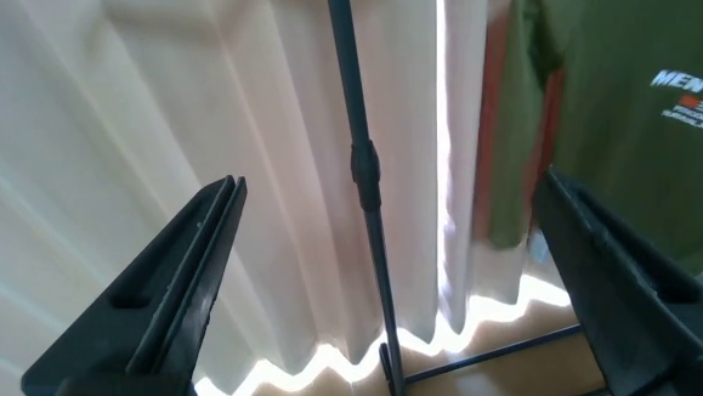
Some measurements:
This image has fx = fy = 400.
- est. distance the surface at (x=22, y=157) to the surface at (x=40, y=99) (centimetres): 9.6
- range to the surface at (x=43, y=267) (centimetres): 63.0
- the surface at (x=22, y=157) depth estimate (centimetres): 51.1
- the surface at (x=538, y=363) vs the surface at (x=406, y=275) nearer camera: surface at (x=406, y=275)
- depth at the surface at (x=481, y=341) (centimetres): 108.4
